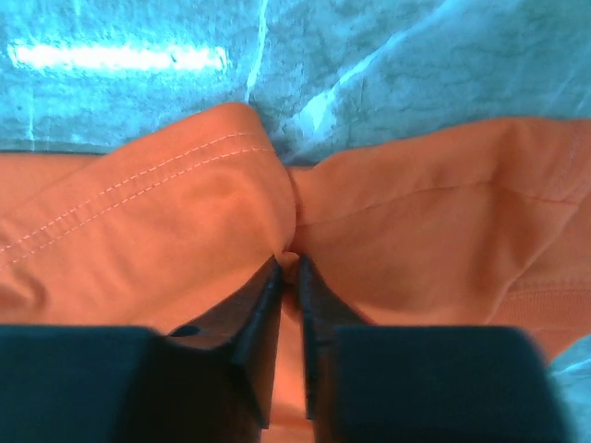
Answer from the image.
what depth is point (247, 396) at
(in metres) Round it. roughly 0.07 m
depth from camera for point (519, 56)
(in metres) Round it. roughly 0.13 m
Depth to point (78, 196), please. (in metres) Round it. roughly 0.14 m
Kindly provide the distance between point (78, 196) and point (285, 287). (in metres) Round it. roughly 0.09 m
how far away is point (519, 56) from point (247, 396)
(in metres) Round it. roughly 0.14 m
Find the distance between point (544, 137) and the camera. (in metres) Round it. roughly 0.12 m
